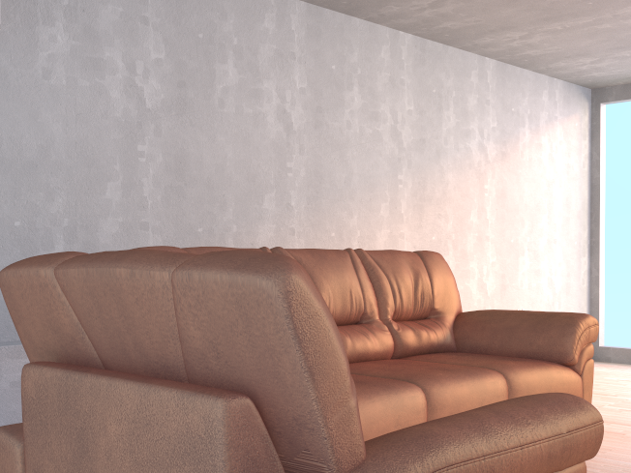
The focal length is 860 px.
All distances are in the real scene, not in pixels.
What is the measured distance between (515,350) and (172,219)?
6.13ft

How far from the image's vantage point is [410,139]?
5974 millimetres

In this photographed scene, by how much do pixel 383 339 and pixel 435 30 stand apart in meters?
2.76

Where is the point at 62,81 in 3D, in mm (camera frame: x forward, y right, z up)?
(4062, -1195, 730)

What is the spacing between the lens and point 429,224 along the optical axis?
6.11m

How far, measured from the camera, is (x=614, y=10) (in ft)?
17.8

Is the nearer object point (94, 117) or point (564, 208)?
point (94, 117)

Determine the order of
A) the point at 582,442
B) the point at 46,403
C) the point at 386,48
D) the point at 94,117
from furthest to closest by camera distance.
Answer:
the point at 386,48 > the point at 94,117 > the point at 582,442 > the point at 46,403

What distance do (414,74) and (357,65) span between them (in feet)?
1.96

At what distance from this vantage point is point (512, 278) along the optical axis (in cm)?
689

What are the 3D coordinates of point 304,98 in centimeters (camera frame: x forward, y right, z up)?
(523, -7, 84)

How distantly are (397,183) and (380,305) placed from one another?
1900mm

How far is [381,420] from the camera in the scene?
9.71 ft

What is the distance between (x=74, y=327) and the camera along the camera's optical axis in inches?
63.3

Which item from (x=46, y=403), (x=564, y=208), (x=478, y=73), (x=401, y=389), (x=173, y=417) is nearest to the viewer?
(x=173, y=417)

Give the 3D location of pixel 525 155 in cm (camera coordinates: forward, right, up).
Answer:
(707, 172, 66)

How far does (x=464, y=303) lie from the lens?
21.0 ft

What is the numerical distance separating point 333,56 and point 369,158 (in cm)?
70

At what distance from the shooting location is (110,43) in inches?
168

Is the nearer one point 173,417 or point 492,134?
point 173,417

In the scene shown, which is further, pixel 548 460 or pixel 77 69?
pixel 77 69

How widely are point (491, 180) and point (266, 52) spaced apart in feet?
7.97

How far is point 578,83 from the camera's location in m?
7.65
